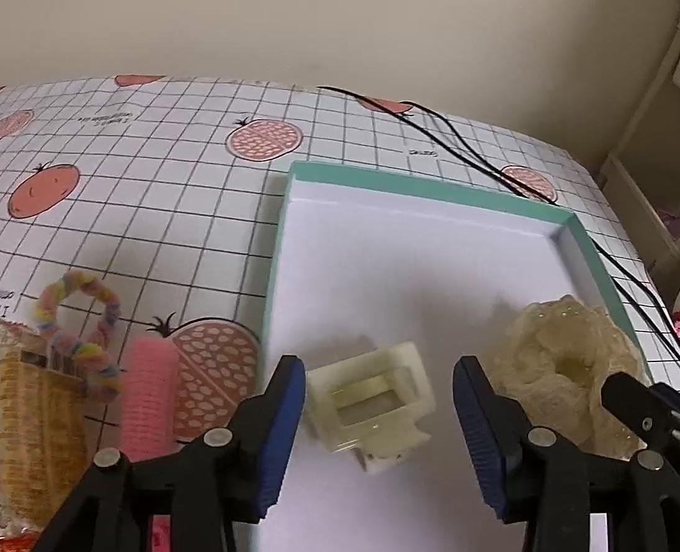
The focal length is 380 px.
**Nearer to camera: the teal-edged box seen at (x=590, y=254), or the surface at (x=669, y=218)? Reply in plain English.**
Depth-wise, of the teal-edged box seen at (x=590, y=254) and the surface at (x=669, y=218), the nearer is the teal-edged box seen at (x=590, y=254).

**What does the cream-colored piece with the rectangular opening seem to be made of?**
Hard plastic

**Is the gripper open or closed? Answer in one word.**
Open

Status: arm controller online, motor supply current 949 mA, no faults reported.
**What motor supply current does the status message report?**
949 mA

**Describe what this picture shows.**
Black gripper fingers with dark blue pads reach over a white tray with a teal rim that holds a cream-colored piece and a crumpled translucent item, on a white grid tablecloth printed with red fruit.

